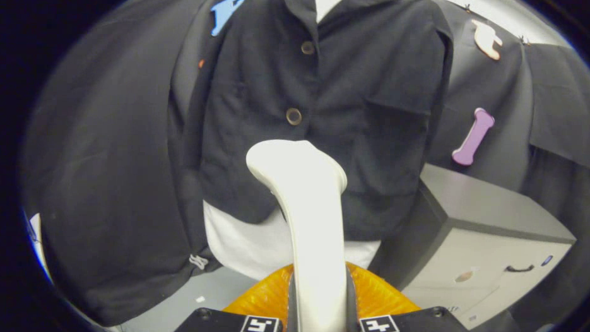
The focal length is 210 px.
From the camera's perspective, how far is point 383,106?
0.835ft

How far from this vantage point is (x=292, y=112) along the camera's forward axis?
0.946ft

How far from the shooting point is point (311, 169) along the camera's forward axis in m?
0.143

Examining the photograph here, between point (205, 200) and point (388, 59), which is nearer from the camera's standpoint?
point (388, 59)

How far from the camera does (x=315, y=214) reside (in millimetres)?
122

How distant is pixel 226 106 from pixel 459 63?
2.880 feet

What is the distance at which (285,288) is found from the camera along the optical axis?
0.097 m

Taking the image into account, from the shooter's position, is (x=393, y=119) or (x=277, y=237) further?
(x=277, y=237)

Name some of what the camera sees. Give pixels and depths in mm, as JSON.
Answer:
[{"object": "garment steamer", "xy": [309, 206], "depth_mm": 125}, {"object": "grey cabinet", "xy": [483, 231], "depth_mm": 174}, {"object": "dark shirt", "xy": [319, 92], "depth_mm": 276}]

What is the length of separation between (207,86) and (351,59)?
0.247 metres

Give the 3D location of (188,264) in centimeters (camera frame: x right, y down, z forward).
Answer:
(-76.8, 72.8, 113.0)

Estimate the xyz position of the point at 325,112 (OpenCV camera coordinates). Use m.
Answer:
(0.041, -0.086, 0.278)

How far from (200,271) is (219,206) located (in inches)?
46.71

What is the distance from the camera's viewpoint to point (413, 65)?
239 millimetres

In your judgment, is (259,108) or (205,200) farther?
(205,200)

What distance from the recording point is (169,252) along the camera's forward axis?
99.3 centimetres

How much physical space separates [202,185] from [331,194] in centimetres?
30.8

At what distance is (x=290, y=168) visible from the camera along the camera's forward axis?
0.467ft
